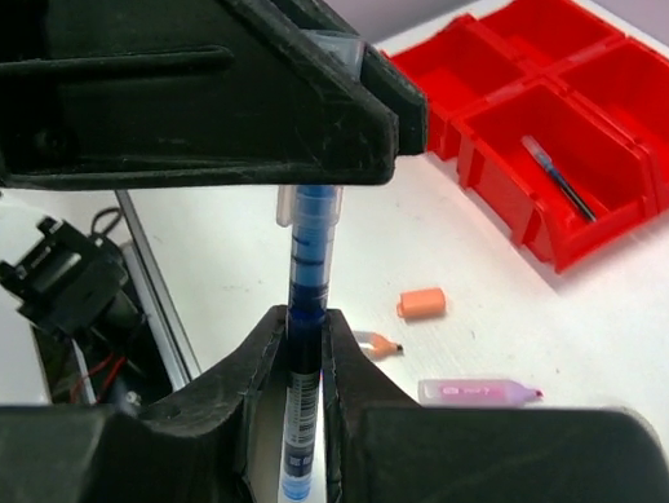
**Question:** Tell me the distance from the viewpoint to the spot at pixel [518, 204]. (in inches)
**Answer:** 18.9 in

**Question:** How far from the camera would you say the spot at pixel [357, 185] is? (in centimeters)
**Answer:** 9.0 cm

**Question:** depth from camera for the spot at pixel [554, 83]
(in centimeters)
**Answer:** 52.9 cm

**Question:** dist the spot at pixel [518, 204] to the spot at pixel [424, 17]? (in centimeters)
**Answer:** 45.0 cm

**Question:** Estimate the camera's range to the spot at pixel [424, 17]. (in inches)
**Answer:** 31.2 in

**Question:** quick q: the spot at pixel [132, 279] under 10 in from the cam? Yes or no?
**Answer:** no

